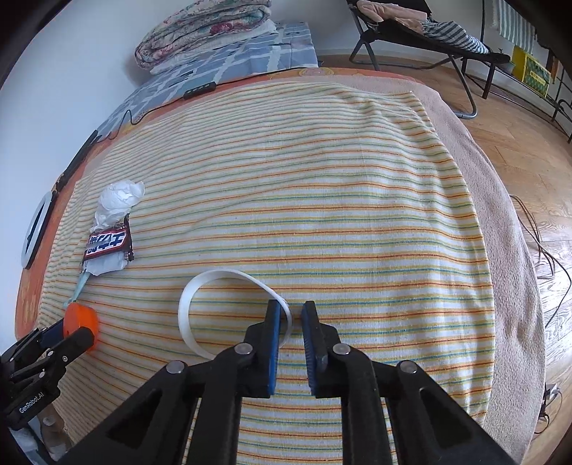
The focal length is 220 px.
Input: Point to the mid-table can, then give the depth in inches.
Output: I can't spot any mid-table can.
